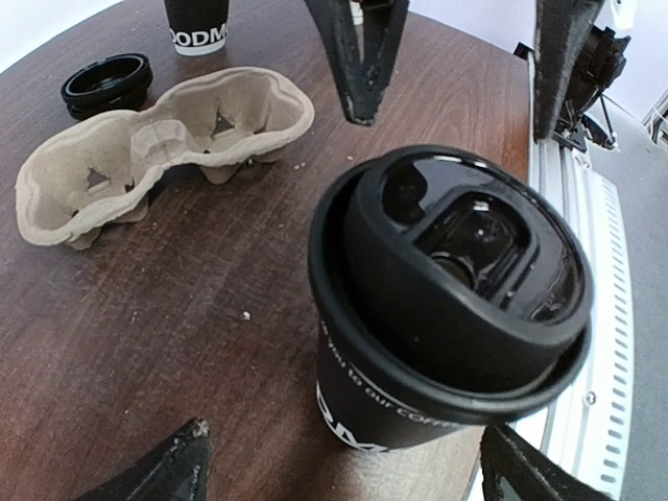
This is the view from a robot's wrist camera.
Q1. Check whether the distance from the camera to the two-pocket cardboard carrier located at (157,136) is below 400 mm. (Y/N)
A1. Y

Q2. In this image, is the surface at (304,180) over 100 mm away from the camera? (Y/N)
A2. Y

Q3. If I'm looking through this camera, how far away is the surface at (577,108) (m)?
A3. 0.366 m

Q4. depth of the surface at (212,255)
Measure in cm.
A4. 20.8 cm

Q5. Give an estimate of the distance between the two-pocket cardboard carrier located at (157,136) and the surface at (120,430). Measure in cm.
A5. 17.6 cm

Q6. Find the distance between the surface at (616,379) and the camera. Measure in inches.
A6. 8.0 in

